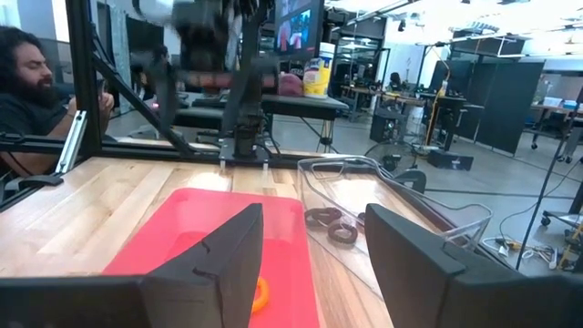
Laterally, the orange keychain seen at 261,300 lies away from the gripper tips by 0.041 metres to the left.
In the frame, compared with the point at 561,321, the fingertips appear higher.
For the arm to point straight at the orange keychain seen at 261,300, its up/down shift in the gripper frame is 0.203 metres down.
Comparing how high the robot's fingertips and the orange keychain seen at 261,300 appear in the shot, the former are higher.
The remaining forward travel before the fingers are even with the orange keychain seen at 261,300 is 0.161 metres.
